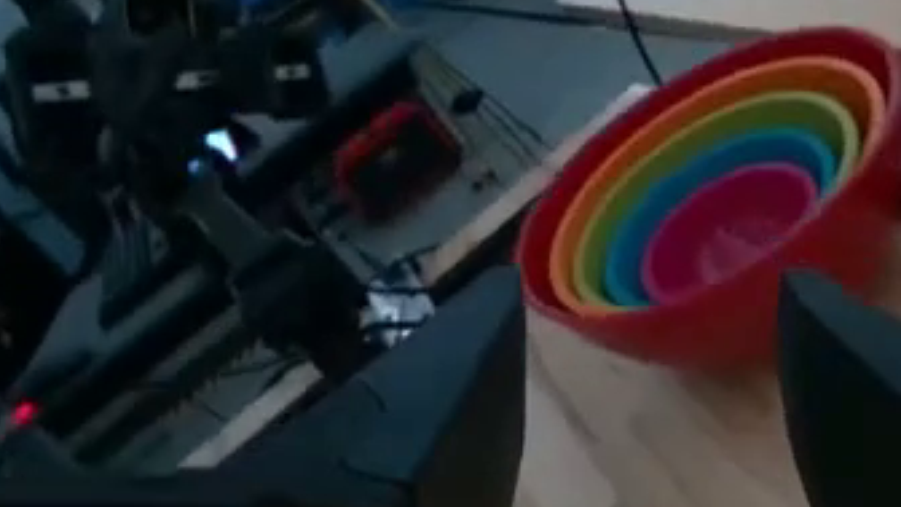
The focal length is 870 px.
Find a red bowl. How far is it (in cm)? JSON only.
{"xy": [709, 331], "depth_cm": 44.0}
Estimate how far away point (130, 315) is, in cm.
116.1
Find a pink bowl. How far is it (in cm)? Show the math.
Location: (733, 221)
Endpoints: (642, 268), (814, 181)
Apparent size = √((814 − 642)² + (268 − 181)²) = 193 px
Physical size ≈ 12.2 cm
Depth = focal length × physical size ÷ apparent size = 870 × 12.2 ÷ 193 = 55.0 cm
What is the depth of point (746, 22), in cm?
82.0
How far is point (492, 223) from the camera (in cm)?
85.0
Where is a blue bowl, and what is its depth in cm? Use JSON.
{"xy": [792, 146], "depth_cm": 53.4}
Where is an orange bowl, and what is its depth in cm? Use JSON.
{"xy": [827, 76], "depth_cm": 53.1}
